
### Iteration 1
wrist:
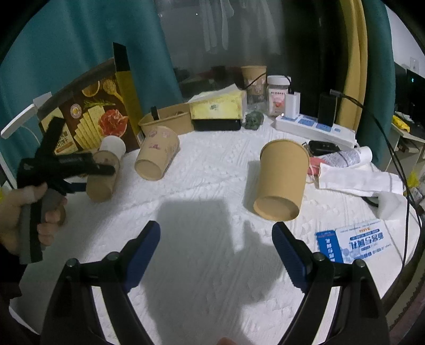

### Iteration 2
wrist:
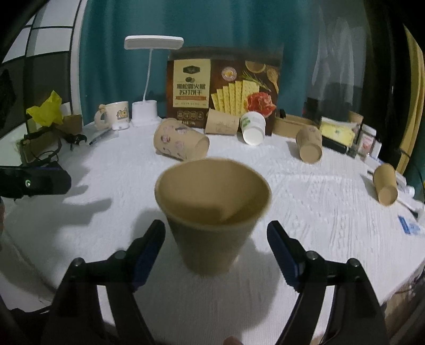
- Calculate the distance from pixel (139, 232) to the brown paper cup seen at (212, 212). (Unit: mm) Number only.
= 87
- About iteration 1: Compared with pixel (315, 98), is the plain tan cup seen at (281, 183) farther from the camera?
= no
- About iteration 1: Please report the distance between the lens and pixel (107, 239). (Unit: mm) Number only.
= 193
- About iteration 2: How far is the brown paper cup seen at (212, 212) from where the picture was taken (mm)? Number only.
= 149
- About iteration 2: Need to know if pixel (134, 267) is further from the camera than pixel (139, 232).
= no
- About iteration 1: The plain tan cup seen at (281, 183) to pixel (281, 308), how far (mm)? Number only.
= 126
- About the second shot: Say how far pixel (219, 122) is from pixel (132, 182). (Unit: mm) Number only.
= 267
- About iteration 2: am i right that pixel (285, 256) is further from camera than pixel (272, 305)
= no
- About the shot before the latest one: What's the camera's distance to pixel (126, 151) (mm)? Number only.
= 389
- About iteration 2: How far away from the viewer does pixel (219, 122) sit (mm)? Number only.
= 402
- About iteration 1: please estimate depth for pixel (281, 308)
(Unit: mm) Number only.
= 105
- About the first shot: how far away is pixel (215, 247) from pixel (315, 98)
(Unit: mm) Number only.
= 947
